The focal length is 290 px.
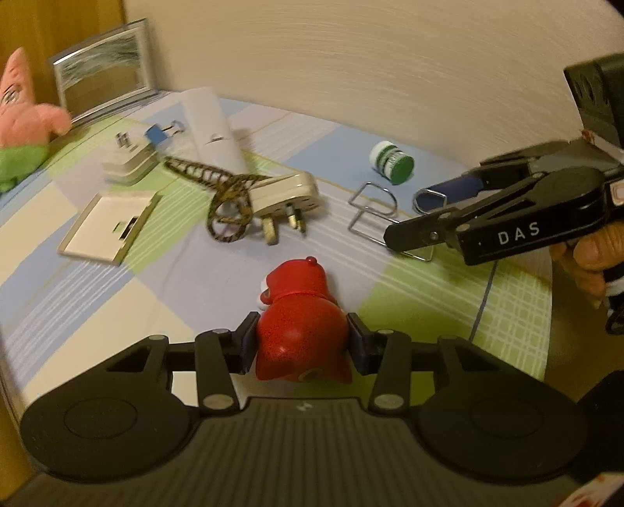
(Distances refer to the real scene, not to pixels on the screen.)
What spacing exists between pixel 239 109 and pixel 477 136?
0.314 metres

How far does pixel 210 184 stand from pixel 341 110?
0.211 m

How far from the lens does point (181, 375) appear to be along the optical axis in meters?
0.144

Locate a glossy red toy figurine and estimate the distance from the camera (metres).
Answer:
[302, 312], 0.123 metres

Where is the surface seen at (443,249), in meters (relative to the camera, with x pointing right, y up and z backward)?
(0.106, -0.001, -0.204)

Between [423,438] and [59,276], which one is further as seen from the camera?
[59,276]

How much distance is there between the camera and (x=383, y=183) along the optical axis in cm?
25.9

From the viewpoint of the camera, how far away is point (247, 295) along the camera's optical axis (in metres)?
0.183

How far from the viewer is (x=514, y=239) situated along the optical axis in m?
0.104

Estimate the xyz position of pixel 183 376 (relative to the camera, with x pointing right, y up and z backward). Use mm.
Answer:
(-68, -73, -144)

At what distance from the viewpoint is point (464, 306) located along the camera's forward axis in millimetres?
172

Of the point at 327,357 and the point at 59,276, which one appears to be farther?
the point at 59,276

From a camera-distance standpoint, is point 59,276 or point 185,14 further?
point 185,14

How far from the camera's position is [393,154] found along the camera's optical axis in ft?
0.794

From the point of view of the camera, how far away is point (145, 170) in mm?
277

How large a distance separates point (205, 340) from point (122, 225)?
194 mm

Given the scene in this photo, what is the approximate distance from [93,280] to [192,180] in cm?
11.7

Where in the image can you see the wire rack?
(374, 210)

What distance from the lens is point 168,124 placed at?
36.6 cm
